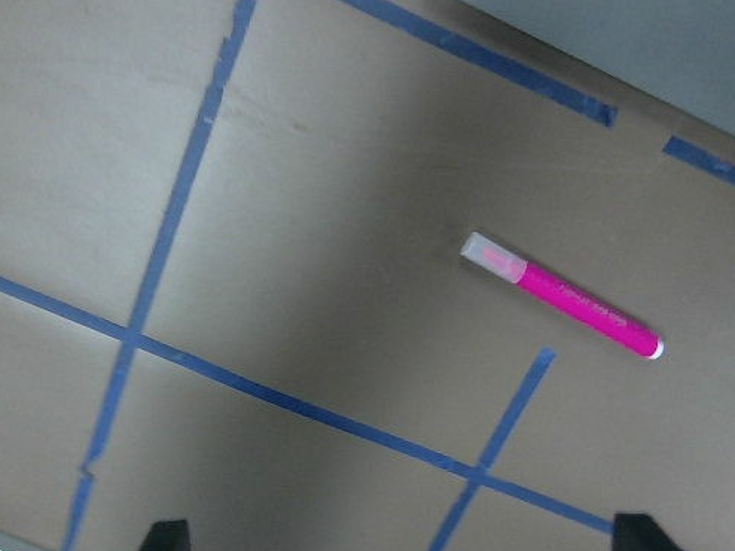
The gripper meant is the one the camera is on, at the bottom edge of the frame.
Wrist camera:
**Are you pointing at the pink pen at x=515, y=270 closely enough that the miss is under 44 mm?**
No.

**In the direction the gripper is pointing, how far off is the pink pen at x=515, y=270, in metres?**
Around 0.247 m.

